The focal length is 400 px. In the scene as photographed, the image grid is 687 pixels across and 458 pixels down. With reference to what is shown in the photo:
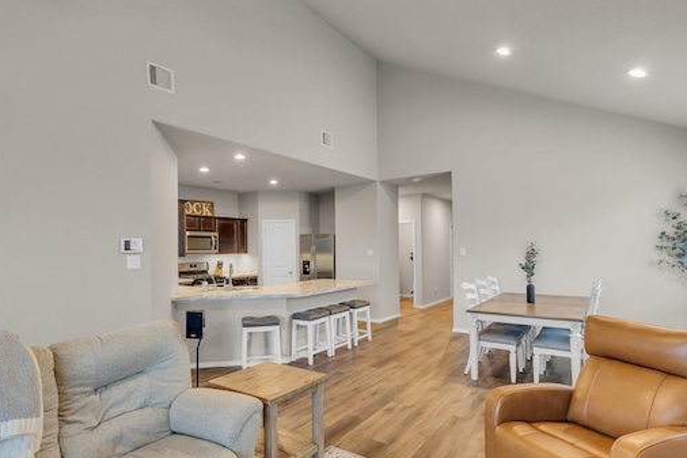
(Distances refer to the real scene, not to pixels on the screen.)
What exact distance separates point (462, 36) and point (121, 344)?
4.63m

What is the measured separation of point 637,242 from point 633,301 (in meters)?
0.78

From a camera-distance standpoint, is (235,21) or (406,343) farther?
(406,343)

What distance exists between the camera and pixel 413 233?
960cm

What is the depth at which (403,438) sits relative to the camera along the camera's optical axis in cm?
293

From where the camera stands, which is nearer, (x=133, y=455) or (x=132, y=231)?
(x=133, y=455)

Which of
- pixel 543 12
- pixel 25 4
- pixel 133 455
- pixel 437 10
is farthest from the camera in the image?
pixel 437 10

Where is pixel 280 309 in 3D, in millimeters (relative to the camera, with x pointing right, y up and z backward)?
(-791, -992, -4828)

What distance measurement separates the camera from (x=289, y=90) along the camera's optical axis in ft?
17.4

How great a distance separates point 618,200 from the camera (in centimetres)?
564

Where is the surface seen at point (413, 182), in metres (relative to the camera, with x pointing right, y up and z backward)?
(1.33, 0.89, -7.85)

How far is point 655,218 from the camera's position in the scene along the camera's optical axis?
546 cm

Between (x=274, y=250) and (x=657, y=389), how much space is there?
23.4ft

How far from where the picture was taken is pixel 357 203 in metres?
7.52

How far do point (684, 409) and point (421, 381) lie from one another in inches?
100

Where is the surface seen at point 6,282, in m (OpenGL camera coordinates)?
(-2.39, -0.38, -2.65)

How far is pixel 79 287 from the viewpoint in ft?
9.98

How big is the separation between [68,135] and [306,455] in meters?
2.95

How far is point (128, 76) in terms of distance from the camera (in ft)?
11.3

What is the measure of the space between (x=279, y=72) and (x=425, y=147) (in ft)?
9.69

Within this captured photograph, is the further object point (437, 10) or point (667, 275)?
point (667, 275)

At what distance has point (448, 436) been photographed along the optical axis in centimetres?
297

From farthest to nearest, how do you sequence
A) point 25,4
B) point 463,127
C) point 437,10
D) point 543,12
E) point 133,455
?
point 463,127 > point 437,10 > point 543,12 > point 25,4 > point 133,455
